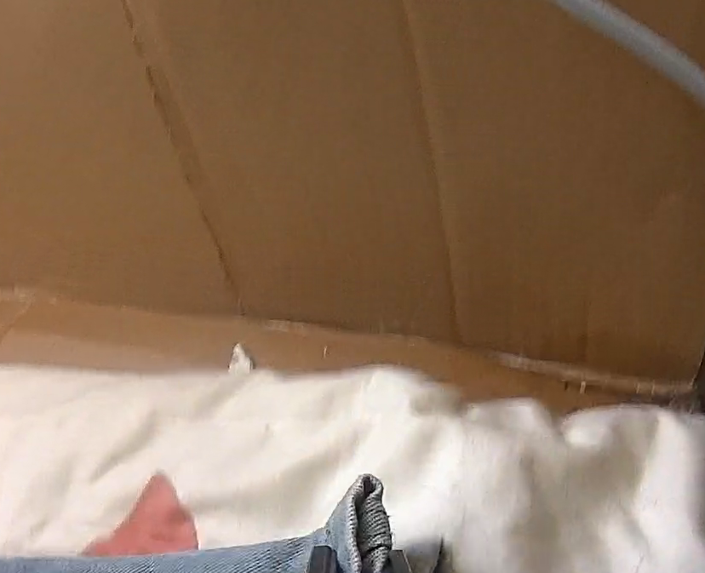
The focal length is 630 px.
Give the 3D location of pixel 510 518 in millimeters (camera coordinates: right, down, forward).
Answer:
(46, 66, 171)

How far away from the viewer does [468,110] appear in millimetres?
202

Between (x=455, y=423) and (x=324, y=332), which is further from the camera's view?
(x=324, y=332)

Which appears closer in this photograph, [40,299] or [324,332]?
[324,332]

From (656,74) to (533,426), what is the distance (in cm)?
11.8

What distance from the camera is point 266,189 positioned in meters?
0.265

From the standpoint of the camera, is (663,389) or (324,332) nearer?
(663,389)

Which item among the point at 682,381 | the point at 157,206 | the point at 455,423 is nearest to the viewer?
the point at 455,423

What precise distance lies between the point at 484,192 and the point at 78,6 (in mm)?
190

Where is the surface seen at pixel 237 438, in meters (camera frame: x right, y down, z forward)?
(-0.043, 0.055, 0.228)

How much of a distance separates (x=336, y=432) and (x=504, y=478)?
62 mm

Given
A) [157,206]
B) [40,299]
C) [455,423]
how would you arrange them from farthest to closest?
[40,299], [157,206], [455,423]

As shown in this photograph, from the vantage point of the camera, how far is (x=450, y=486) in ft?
0.595

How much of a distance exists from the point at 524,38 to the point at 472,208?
7.0cm

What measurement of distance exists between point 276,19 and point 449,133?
0.072 meters

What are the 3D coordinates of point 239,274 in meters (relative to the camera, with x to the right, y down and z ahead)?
(-0.054, -0.007, 0.305)

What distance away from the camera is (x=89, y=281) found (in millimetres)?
360

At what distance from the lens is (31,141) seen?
0.313m

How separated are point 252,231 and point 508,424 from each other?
0.146m

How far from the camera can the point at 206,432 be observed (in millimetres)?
235

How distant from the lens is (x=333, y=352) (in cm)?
29.0

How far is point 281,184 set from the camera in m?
0.260

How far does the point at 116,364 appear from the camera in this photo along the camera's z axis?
0.318 meters
